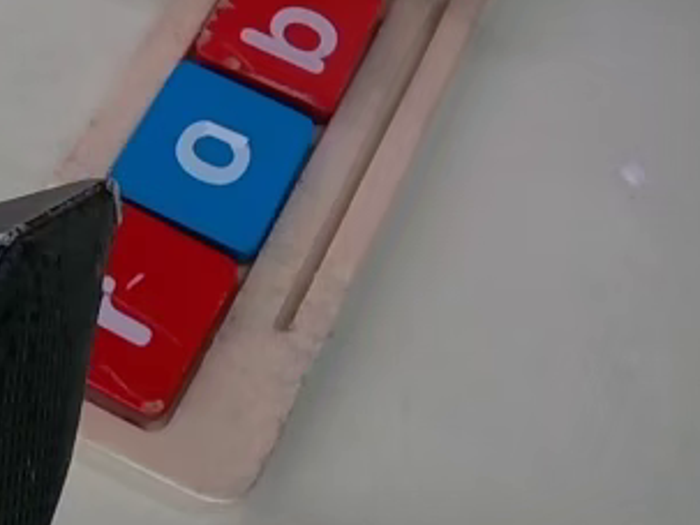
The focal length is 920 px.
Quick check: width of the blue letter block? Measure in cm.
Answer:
It's about 3.2 cm across.
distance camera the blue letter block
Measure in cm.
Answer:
Somewhere near 17.7 cm.
